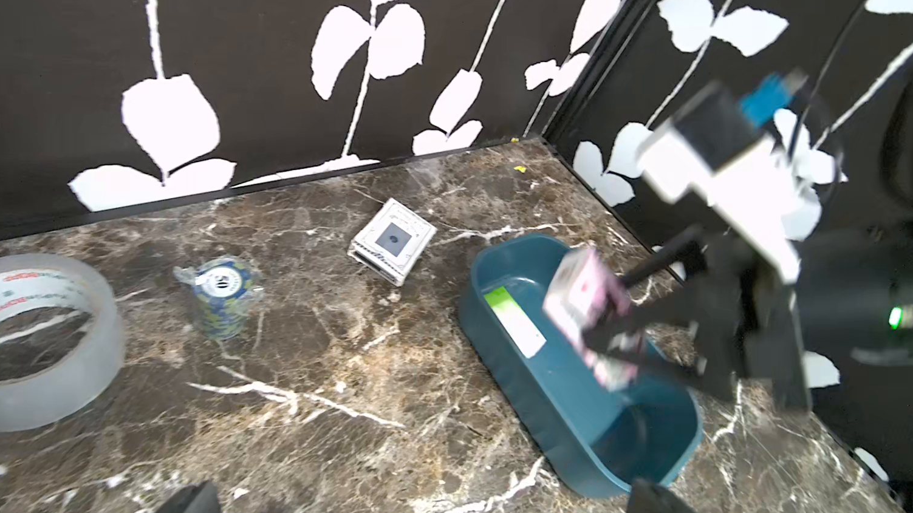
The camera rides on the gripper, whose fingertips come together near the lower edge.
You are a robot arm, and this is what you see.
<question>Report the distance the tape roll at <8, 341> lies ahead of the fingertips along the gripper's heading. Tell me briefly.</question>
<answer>About 0.170 metres along the axis.</answer>
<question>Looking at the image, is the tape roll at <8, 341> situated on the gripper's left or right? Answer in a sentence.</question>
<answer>For the tape roll at <8, 341>, it's left.</answer>
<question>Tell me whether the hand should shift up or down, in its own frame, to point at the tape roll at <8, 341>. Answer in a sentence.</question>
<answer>Move the gripper down.</answer>
